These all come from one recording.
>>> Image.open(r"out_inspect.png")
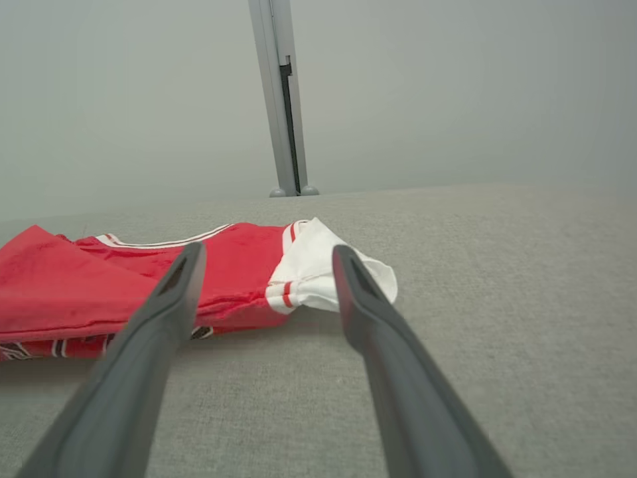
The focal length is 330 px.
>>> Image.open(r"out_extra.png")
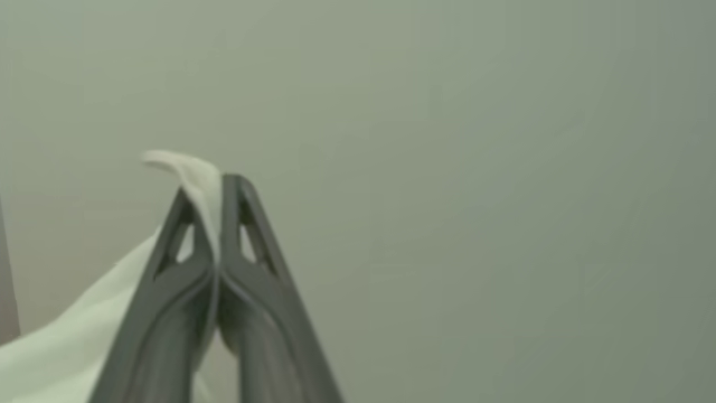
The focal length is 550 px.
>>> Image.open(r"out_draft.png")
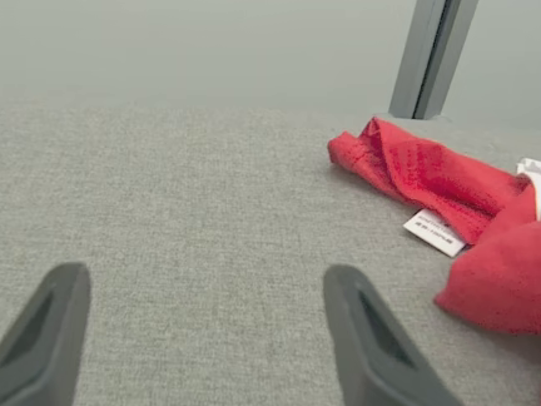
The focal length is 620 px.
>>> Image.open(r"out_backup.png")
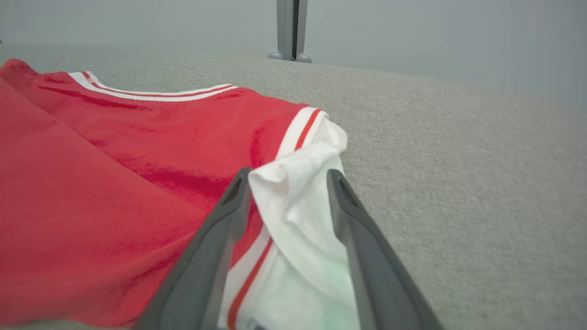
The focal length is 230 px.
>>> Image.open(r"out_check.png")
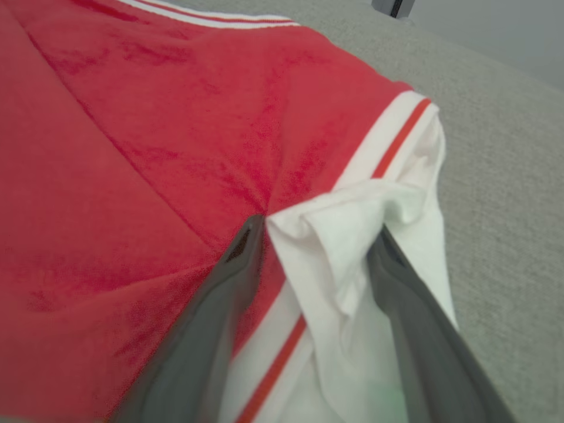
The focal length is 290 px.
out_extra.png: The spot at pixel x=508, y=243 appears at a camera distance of 48.4 cm.
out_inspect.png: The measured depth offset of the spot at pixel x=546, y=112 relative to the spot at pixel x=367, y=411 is 43.5 cm.
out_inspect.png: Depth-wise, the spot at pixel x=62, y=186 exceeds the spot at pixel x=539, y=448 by 57.3 cm.
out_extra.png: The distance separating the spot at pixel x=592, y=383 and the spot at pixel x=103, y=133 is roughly 44.6 cm.
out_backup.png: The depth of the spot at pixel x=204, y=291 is 5.9 cm.
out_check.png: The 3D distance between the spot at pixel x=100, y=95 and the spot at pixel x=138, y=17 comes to 5.4 cm.
